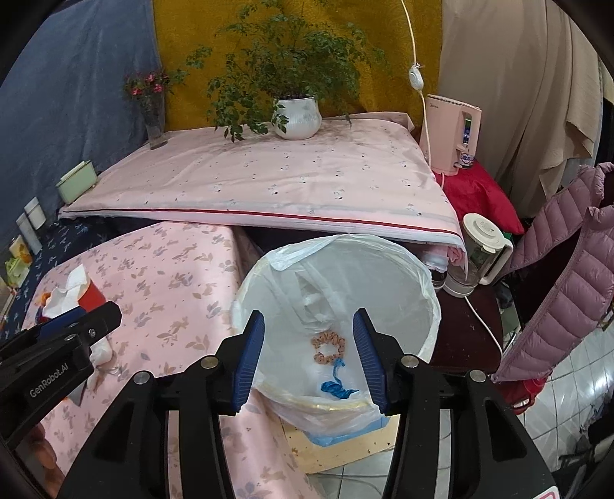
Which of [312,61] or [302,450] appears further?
[312,61]

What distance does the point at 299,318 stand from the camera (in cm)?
42.8

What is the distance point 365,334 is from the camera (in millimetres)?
99

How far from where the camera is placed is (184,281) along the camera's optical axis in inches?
12.99

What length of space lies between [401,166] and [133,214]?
0.670 m

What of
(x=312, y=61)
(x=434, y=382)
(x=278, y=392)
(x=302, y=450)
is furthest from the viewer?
(x=312, y=61)

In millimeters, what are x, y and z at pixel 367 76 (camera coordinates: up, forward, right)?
(656, 658, 214)

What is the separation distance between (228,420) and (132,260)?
14.07 inches

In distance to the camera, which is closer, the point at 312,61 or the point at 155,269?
the point at 155,269

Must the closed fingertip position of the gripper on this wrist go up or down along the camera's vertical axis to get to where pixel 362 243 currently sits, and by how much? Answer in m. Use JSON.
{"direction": "up", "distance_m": 0.058}

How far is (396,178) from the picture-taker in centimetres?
47.5

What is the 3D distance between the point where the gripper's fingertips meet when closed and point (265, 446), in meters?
0.159

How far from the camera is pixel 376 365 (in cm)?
8.1

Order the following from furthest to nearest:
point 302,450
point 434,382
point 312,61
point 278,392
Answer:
point 312,61
point 302,450
point 278,392
point 434,382

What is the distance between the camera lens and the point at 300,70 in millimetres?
476

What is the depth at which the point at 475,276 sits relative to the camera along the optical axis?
554 millimetres

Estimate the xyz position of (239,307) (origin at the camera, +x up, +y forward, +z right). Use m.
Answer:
(-0.060, 0.273, -0.082)

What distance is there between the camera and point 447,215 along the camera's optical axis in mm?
356

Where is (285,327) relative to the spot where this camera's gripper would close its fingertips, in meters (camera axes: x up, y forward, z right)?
(-0.087, 0.280, -0.042)

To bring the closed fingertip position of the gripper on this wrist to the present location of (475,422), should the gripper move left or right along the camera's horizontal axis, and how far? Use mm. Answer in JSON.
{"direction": "right", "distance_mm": 47}

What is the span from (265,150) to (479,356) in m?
0.814

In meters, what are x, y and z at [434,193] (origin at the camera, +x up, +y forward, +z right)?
(0.128, 0.416, 0.251)

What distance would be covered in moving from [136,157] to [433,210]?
3.985 ft

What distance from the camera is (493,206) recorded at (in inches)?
22.07

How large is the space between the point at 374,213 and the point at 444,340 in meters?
0.395

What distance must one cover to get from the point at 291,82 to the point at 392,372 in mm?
827

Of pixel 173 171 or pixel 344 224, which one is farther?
pixel 173 171
